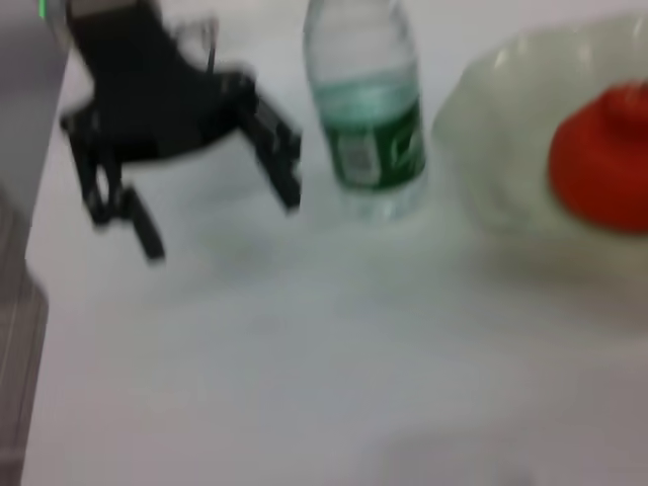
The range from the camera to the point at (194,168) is 0.457 m.
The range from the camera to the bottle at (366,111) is 0.322 m.
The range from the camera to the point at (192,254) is 0.395 m.
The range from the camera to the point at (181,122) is 0.310 m.
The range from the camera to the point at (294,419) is 0.303 m.
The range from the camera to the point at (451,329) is 0.323 m.
